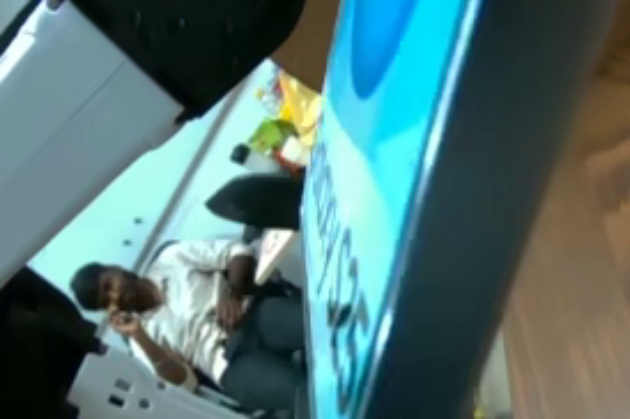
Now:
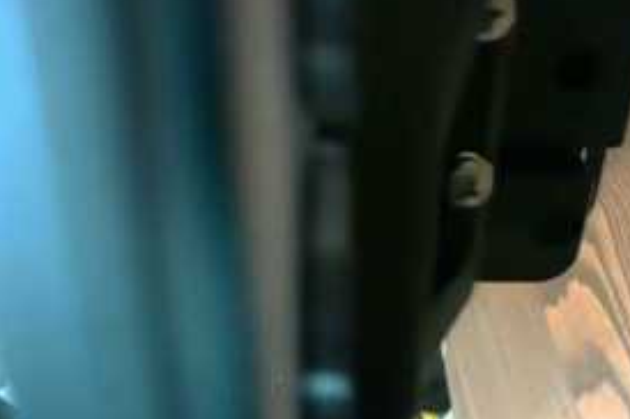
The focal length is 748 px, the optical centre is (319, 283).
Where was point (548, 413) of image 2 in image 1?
[602, 322]
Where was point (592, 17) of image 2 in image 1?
moved
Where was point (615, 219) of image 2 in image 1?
out of view
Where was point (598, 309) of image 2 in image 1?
out of view
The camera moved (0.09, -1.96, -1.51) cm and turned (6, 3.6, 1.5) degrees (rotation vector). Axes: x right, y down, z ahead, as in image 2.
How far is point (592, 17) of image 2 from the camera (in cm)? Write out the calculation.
Match in image 1: it moved, so can't triangulate
Depth ≈ 10.3 cm
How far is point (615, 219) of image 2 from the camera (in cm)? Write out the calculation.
Match in image 1: out of view, so can't triangulate
Depth ≈ 67.2 cm
